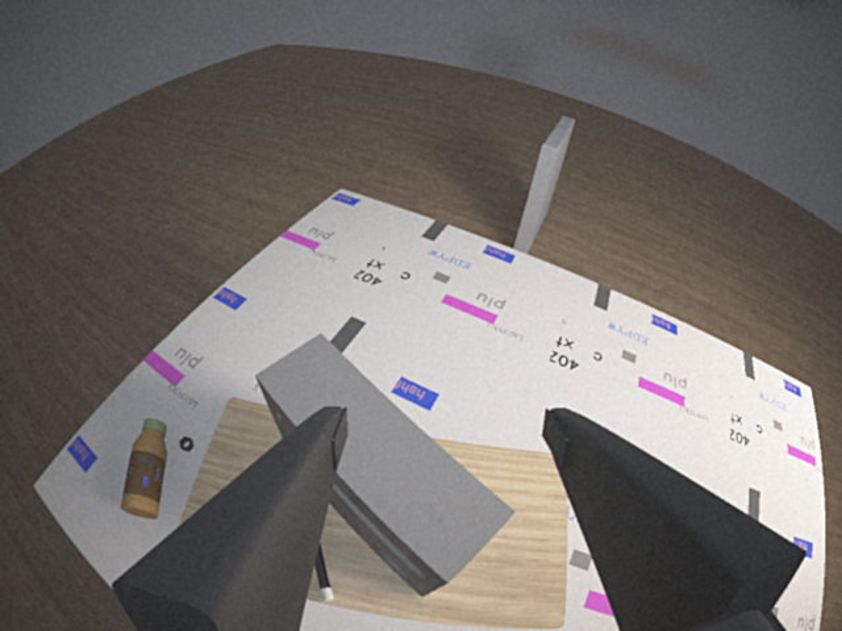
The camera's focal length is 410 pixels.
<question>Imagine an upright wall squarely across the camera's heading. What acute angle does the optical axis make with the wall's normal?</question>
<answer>48°</answer>
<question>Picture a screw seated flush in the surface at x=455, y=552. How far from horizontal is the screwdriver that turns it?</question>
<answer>90°</answer>
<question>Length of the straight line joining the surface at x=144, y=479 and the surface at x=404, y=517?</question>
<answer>12.1 inches</answer>
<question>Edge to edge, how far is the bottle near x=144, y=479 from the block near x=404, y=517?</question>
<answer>6.0 inches</answer>
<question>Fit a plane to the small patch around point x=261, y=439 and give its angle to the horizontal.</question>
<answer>0°</answer>
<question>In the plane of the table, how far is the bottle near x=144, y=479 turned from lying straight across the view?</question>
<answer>83°</answer>
